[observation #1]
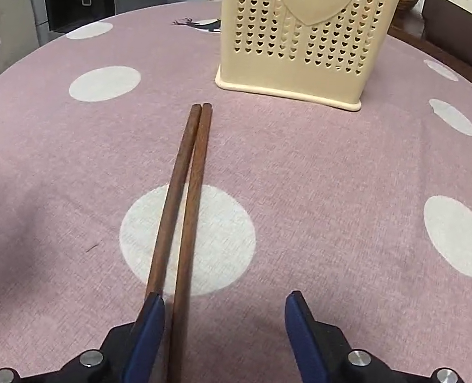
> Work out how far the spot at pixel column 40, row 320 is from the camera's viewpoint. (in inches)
4.5 inches.
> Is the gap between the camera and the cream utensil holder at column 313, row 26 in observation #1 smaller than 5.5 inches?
No.
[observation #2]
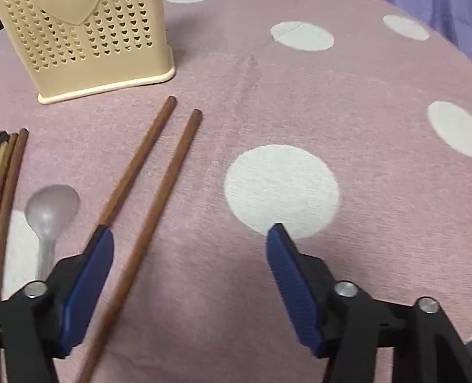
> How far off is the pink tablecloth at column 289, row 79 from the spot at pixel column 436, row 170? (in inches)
5.7 inches.
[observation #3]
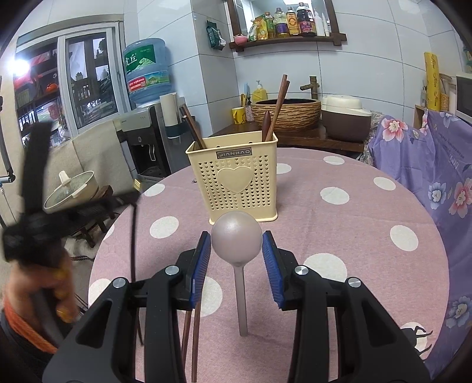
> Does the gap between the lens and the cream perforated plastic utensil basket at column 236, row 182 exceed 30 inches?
No.
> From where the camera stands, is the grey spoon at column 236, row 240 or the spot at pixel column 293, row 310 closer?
The grey spoon at column 236, row 240.
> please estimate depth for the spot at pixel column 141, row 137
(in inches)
34.7 inches.
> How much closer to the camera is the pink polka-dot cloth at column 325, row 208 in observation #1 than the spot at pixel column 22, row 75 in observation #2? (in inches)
3.4 inches.
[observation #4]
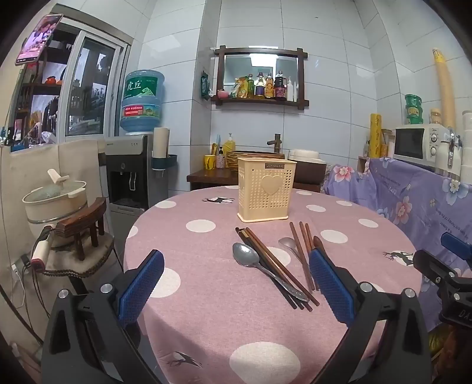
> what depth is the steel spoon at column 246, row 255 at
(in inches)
11.2 inches.
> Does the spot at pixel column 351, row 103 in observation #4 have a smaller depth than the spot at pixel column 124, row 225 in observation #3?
No.
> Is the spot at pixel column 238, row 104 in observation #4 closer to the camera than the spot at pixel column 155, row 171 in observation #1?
No.
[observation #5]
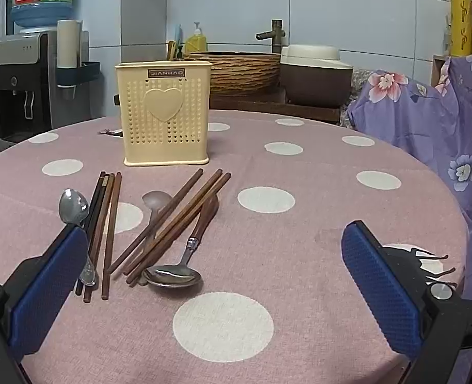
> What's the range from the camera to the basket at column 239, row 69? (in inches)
38.3 inches.
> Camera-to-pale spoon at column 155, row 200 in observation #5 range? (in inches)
14.5 inches.
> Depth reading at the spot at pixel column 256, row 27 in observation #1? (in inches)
8.5 inches.
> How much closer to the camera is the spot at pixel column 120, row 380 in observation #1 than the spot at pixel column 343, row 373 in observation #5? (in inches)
4.3 inches.
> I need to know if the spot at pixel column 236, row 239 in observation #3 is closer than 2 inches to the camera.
No.
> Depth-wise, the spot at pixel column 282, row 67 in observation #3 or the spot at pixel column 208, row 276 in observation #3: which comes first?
The spot at pixel column 208, row 276 in observation #3.
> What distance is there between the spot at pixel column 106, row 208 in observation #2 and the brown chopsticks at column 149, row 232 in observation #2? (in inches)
1.2 inches.
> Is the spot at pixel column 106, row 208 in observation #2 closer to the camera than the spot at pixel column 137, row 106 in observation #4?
Yes.
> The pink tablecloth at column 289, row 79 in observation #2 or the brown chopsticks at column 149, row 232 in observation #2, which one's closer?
The brown chopsticks.
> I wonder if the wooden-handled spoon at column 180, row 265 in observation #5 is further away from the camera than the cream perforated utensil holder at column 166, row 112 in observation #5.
No.
